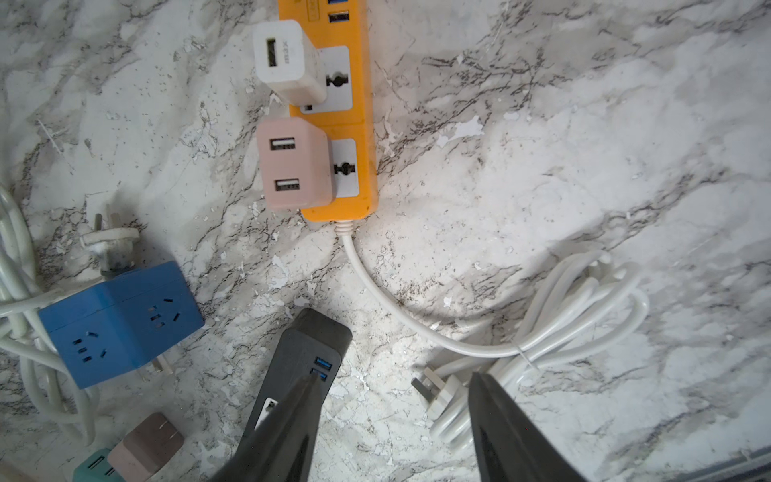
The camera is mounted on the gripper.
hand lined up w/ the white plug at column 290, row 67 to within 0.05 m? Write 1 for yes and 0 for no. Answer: 0
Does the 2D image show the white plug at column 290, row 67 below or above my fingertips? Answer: above
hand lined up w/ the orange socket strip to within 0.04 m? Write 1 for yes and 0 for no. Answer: 0
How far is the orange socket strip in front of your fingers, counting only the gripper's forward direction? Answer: 0.116 m
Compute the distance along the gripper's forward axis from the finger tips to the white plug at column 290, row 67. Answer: 0.091 m
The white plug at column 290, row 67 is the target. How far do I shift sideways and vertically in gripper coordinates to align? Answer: left by 0.049 m, then up by 0.099 m
